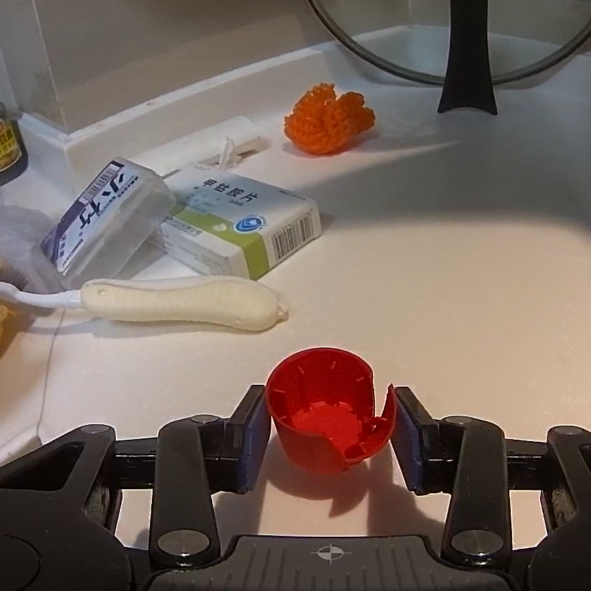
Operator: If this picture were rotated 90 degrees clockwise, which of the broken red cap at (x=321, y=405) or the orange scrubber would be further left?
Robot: the broken red cap
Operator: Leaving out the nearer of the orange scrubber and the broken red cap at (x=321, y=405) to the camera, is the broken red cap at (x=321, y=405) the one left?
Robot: no
